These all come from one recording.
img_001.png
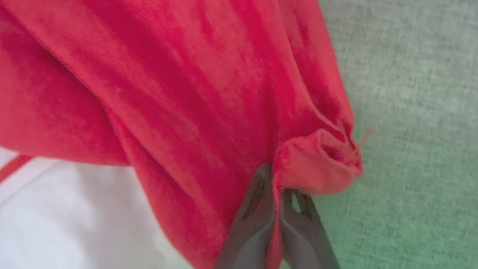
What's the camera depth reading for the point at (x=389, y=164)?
9.5 cm
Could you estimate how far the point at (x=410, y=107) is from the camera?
9.1 cm
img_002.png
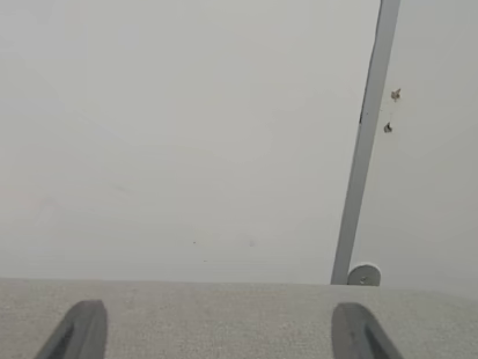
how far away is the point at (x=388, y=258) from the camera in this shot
72.7 cm
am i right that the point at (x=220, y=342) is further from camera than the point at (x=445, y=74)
No
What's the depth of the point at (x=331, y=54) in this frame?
55.6 cm
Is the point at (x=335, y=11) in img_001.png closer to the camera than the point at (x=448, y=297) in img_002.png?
Yes
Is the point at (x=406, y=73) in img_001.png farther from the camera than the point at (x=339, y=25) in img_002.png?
No
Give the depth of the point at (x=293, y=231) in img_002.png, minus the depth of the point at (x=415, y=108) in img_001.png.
54.2 cm
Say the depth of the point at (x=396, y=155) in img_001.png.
9.4 cm
